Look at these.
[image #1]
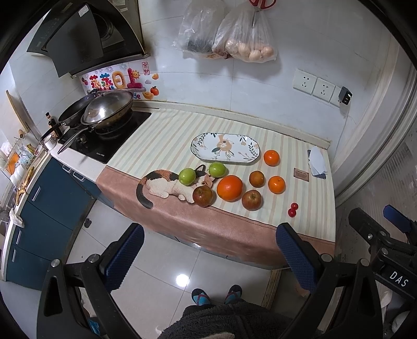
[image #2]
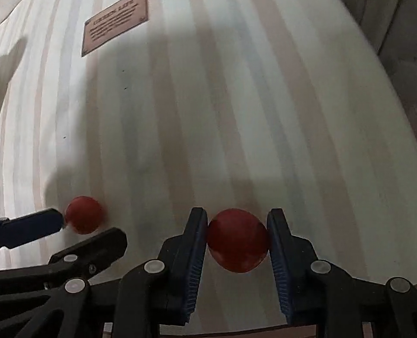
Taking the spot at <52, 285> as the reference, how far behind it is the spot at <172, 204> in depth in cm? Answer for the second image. Subtracting the depth of the spot at <52, 285> from that of the spot at <172, 204> gives 7.5 cm.
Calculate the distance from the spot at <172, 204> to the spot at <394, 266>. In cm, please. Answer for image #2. As the crow flies, the spot at <172, 204> to the spot at <394, 266> is 13.3 cm.
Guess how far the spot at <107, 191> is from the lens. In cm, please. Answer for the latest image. Looking through the camera, the spot at <107, 191> is about 17.5 cm away.
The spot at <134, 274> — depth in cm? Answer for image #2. Measured from the camera, the spot at <134, 274> is 7.7 cm away.
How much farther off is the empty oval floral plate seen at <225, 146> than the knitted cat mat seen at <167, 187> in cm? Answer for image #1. The distance from the camera to the empty oval floral plate seen at <225, 146> exceeds that to the knitted cat mat seen at <167, 187> by 10.0 cm.
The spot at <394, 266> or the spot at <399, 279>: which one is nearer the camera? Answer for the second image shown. Of the spot at <394, 266> and the spot at <399, 279>, the lower depth value goes to the spot at <399, 279>.
